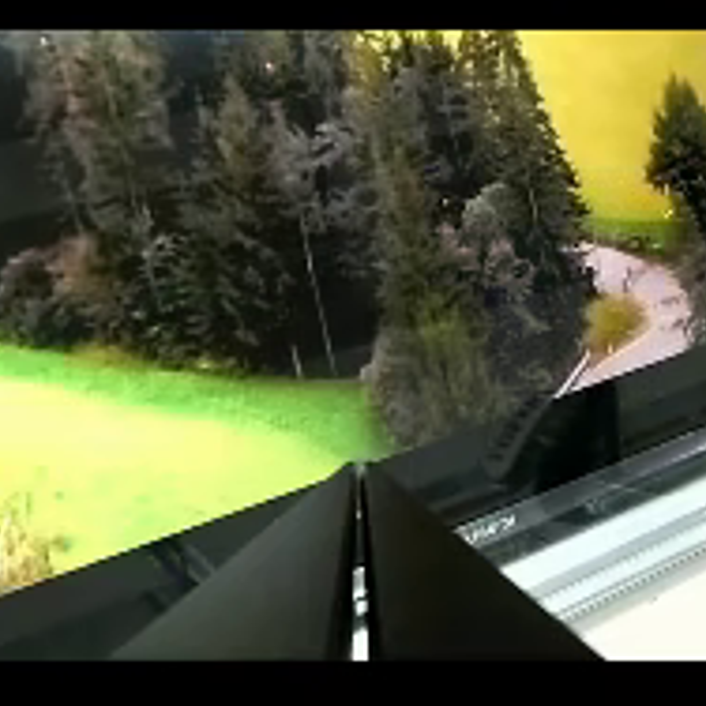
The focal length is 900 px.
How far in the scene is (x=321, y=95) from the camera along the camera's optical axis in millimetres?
314

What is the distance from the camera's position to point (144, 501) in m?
0.302

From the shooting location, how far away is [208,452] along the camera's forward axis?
0.309 m

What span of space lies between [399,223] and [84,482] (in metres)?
0.144

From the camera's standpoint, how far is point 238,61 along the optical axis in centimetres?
30.0

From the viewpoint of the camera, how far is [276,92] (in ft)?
1.006

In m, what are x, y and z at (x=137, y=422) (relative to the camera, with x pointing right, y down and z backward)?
(-0.072, 0.023, -0.298)

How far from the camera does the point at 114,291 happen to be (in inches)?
11.41

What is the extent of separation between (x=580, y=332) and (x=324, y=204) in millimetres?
128

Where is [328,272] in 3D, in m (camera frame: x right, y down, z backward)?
(-0.009, -0.029, -0.321)

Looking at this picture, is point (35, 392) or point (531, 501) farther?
point (531, 501)

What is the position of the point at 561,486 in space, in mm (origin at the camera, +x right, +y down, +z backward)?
(93, 60, -406)

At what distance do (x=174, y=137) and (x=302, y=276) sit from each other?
64 mm

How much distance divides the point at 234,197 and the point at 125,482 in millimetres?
102

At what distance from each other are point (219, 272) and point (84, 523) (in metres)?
0.095

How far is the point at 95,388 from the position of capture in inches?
11.47

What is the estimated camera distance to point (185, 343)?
0.990 feet

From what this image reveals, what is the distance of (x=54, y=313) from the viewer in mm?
284

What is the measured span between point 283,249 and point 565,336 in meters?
0.131
